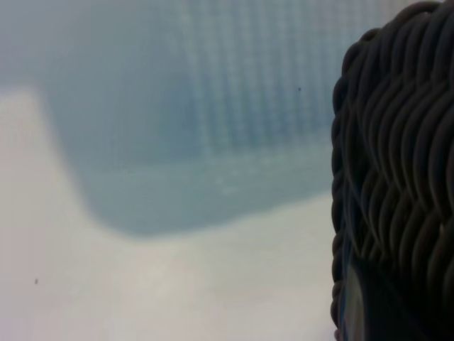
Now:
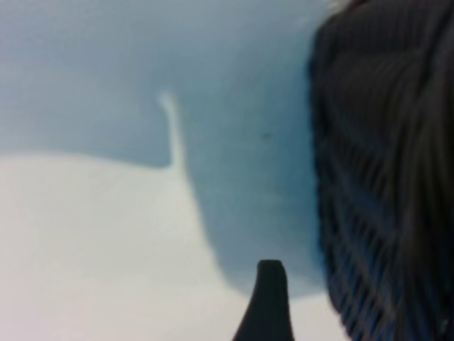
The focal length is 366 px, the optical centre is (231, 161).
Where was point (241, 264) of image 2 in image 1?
[270, 181]
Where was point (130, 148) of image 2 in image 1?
[218, 74]
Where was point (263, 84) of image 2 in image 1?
[297, 51]
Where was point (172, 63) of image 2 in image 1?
[249, 25]
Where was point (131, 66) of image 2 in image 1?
[228, 22]
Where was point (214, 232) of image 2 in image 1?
[257, 150]
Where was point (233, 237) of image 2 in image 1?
[268, 157]
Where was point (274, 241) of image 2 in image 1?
[293, 169]
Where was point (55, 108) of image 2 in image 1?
[185, 38]
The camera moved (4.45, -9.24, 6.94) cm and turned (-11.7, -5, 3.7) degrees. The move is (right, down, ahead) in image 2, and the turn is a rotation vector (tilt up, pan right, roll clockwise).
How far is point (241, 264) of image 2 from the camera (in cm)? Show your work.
Same point in image 1: (270, 181)
Lens distortion: small
Corrected for the turn = (270, 181) rotated by (11.7, 5, -3.7) degrees = (302, 102)
Parallax in y = 102 − 264 = -162 px
Pixels from centre = 102 − 161 = -59 px
Depth = (focal length × move down − pixels from centre × move ahead) ÷ parallax = (366 × (-9.24) − (-59) × 6.94) ÷ (-162) = (-3381.84 − (-409.46)) ÷ (-162) = -2972.38 ÷ (-162) = 18.3 cm
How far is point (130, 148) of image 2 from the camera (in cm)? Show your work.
Same point in image 1: (218, 74)
Lens distortion: small
Corrected for the turn = (218, 74) rotated by (11.7, 5, -3.7) degrees = (242, -10)
Parallax in y = -10 − 148 = -158 px
Pixels from centre = -10 − 161 = -171 px
Depth = (focal length × move down − pixels from centre × move ahead) ÷ parallax = (366 × (-9.24) − (-171) × 6.94) ÷ (-158) = (-3381.84 − (-1186.74)) ÷ (-158) = -2195.1 ÷ (-158) = 13.9 cm
